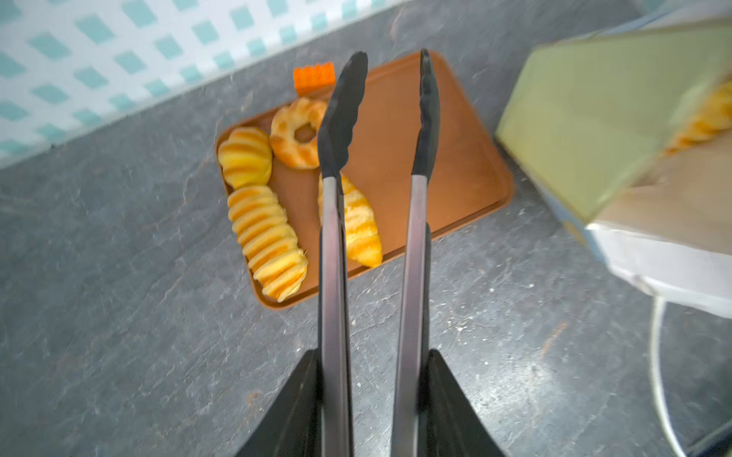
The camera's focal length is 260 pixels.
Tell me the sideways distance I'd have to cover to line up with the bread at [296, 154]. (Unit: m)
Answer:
0.100 left
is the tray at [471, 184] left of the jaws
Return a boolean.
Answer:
false
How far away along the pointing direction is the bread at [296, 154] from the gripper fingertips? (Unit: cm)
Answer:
29.8
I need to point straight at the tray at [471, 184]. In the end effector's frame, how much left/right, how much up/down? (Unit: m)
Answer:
0.149 right; 0.035 down
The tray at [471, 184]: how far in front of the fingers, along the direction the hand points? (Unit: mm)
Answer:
290
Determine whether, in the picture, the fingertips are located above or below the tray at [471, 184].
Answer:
below
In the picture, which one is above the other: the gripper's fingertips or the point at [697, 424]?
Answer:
the gripper's fingertips
